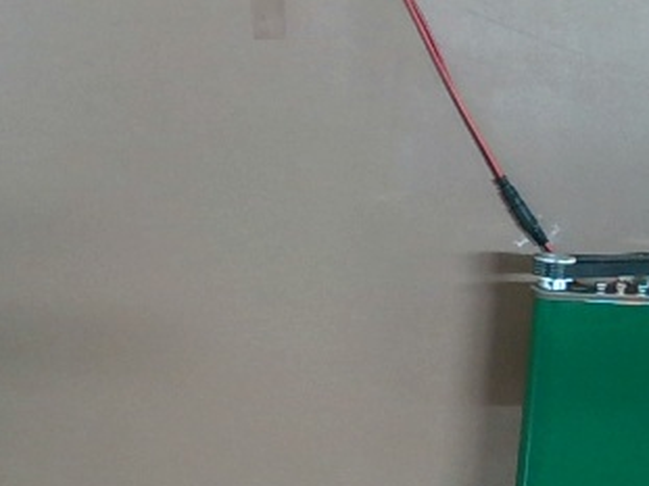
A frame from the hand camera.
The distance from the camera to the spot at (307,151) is 0.576 m.
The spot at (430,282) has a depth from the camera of 0.602 m.
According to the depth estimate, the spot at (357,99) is 0.573 m from the camera.
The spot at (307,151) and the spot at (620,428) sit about 0.286 m from each other.
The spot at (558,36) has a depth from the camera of 0.579 m.
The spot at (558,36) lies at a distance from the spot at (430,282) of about 0.199 m.
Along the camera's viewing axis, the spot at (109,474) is 0.604 m out.
